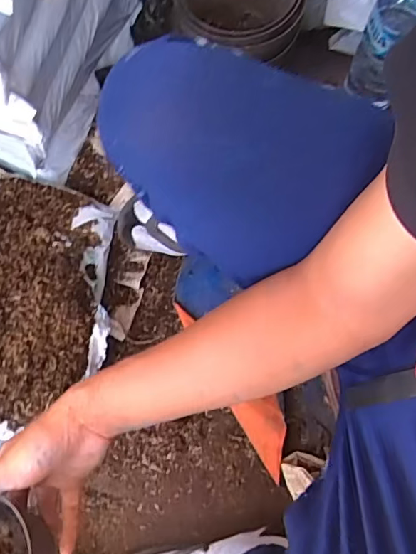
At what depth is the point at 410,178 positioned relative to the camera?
321 millimetres

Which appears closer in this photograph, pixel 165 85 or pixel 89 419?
pixel 165 85

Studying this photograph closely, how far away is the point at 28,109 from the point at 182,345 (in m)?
0.323

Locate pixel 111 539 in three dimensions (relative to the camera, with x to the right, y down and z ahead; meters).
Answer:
(-0.134, 0.365, 0.718)

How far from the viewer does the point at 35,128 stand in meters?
0.608

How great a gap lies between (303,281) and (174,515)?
47.9 centimetres

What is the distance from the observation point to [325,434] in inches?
29.81

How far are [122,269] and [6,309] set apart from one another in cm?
20.7

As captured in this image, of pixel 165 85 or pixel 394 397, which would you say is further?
pixel 394 397

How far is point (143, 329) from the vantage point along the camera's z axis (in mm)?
790

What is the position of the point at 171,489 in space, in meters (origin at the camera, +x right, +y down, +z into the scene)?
(-0.053, 0.304, 0.740)

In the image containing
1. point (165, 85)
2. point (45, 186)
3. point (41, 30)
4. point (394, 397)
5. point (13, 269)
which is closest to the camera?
point (165, 85)

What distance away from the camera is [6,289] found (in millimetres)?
647

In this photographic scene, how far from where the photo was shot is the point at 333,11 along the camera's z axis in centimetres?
77.4

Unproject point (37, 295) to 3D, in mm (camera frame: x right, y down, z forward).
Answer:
(-224, 24, 672)

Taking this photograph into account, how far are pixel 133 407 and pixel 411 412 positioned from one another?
0.238 metres

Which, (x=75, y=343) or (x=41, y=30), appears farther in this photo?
(x=75, y=343)

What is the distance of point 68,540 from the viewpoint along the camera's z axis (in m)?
0.466

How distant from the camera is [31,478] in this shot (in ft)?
1.368

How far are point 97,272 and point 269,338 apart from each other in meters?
0.408

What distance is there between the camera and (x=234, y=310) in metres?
0.440

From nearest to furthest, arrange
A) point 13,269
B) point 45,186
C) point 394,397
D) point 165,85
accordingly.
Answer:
1. point 165,85
2. point 394,397
3. point 13,269
4. point 45,186

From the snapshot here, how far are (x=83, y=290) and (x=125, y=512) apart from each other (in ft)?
1.047
